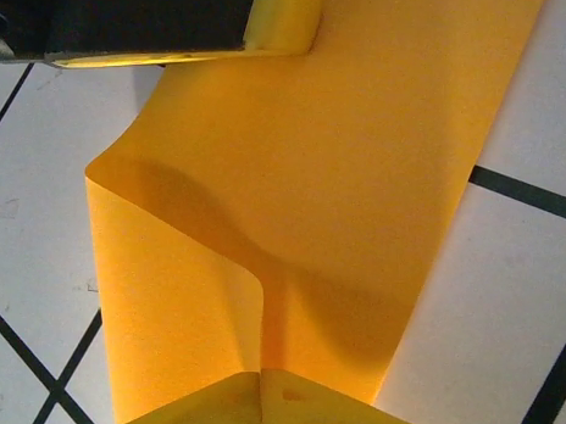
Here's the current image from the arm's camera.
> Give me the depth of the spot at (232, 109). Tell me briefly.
Somewhere near 0.132 meters.
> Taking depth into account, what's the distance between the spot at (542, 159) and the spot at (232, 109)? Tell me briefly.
approx 0.075 meters
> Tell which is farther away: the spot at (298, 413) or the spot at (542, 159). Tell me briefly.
The spot at (542, 159), I'd say.
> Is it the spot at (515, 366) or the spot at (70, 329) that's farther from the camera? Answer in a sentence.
The spot at (70, 329) is deeper.
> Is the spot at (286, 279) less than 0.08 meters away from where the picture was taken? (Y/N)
N
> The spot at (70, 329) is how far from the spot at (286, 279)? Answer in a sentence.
They're about 0.070 meters apart.
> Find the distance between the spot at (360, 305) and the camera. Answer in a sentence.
The spot at (360, 305) sits about 0.103 meters away.
